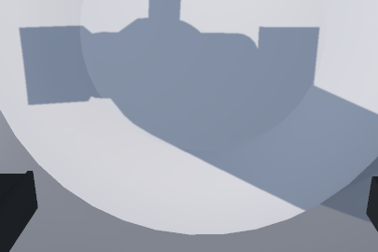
Please estimate the fingertips' distance from the plate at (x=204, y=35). I need it in millimetres.
Answer: 158 mm
